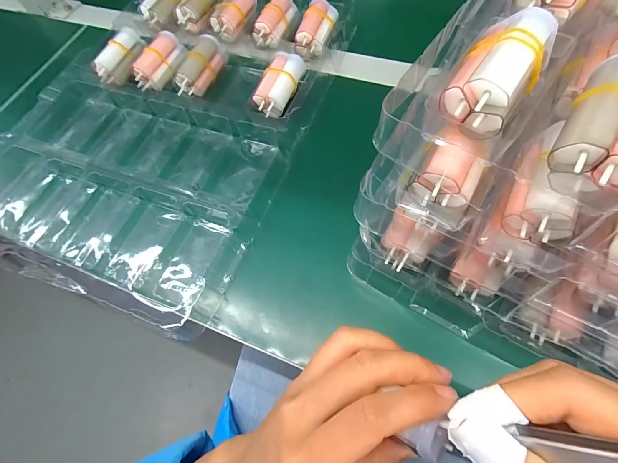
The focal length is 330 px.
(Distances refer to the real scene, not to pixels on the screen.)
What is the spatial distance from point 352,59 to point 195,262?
28.5 cm

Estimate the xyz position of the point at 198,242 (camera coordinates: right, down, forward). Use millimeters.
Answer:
(-97, 10, 285)

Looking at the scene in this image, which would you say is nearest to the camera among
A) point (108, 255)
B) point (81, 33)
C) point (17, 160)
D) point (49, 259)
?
point (49, 259)

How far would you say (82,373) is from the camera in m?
0.825

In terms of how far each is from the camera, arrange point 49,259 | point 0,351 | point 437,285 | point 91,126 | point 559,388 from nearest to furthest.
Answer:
point 559,388, point 437,285, point 49,259, point 91,126, point 0,351

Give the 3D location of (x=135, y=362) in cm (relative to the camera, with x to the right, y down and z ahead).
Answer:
(-46.0, 34.9, 86.5)

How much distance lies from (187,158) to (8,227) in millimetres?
166

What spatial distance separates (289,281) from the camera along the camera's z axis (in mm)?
269

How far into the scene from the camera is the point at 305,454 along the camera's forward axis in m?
0.143

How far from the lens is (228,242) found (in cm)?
28.1

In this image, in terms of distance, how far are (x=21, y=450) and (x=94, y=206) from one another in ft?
2.784

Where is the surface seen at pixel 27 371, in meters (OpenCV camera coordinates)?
(-0.687, 0.340, 0.793)

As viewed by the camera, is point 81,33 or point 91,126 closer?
point 91,126

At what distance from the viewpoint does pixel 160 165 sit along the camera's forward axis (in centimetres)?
32.5

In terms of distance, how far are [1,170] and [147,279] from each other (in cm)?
19.3

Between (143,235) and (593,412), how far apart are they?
12.25 inches

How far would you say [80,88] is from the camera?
14.45 inches

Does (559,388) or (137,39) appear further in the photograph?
(137,39)

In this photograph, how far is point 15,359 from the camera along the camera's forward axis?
2.575 ft

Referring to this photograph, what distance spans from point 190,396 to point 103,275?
68.4 centimetres

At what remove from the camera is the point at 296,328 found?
254mm

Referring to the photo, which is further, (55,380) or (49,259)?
(55,380)

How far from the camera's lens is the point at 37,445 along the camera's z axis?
30.37 inches
